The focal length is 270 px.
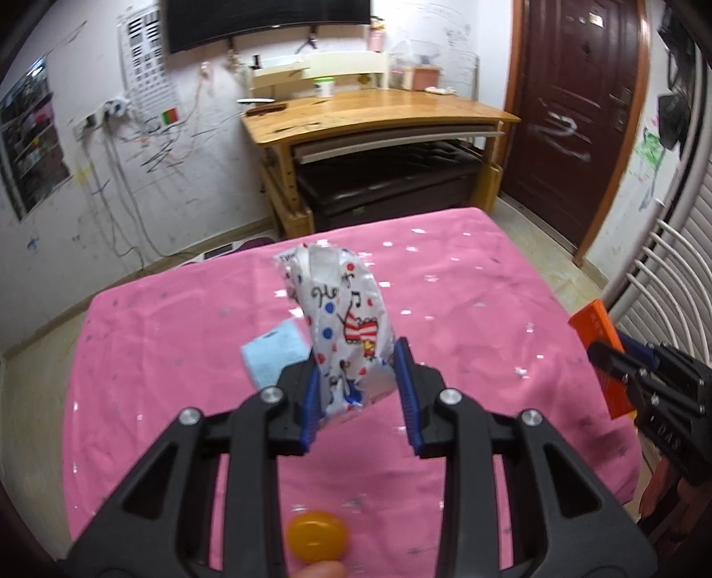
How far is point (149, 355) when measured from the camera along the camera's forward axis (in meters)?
0.209

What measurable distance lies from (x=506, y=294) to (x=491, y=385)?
0.345 ft

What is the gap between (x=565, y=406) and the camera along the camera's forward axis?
169 millimetres

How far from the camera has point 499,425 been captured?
6.7 centimetres

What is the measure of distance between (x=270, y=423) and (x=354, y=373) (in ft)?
0.149

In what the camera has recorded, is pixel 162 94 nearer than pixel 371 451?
No

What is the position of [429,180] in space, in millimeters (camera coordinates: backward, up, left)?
(-1069, 421, -289)

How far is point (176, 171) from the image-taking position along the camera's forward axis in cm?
107.3

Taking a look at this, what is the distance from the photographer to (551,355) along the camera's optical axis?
20.4cm

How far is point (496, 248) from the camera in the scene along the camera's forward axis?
302 millimetres

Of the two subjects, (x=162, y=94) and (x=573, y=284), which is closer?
(x=162, y=94)

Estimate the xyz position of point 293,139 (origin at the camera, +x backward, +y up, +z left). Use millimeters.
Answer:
(-659, 384, 180)

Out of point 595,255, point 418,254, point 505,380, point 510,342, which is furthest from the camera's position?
point 595,255

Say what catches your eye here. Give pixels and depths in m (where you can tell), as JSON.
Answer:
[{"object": "white printed snack wrapper", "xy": [345, 320], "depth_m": 0.107}, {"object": "light blue paper packet", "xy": [271, 355], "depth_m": 0.207}, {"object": "white railing", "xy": [658, 284]}, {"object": "wooden desk", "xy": [378, 111], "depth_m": 0.822}, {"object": "pink table", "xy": [489, 311], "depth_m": 0.243}]

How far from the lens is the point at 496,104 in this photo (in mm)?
1439

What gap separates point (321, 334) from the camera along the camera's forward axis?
102mm

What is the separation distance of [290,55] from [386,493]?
4.979 feet

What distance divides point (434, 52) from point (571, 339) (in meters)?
1.694
